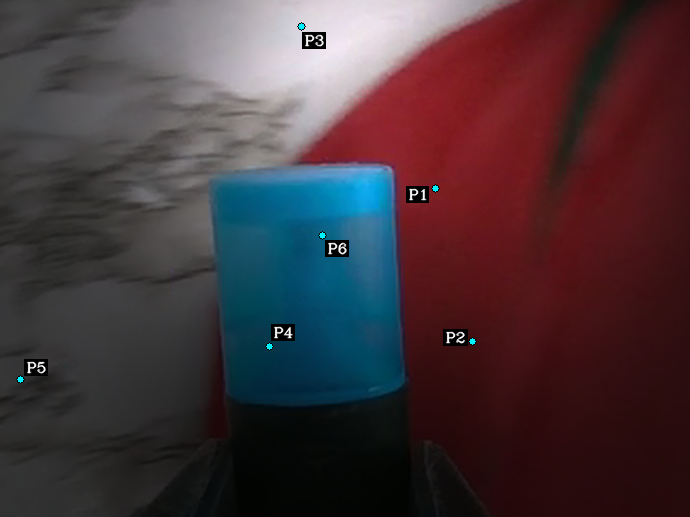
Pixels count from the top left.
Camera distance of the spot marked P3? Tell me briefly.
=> About 27.7 cm.
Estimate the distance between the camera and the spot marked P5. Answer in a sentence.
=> It's roughly 23.5 cm from the lens.
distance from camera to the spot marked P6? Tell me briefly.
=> 12.5 cm, roughly.
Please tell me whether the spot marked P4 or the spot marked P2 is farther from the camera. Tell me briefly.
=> Probably the spot marked P2.
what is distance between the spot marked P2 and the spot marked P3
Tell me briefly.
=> Estimated: 13.3 cm.
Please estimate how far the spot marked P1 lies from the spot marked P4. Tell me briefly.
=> About 8.1 cm, straight-line.
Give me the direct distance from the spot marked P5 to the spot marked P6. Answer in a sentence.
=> It comes to 14.1 cm.
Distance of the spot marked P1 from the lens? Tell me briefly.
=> 19.8 cm from the camera.
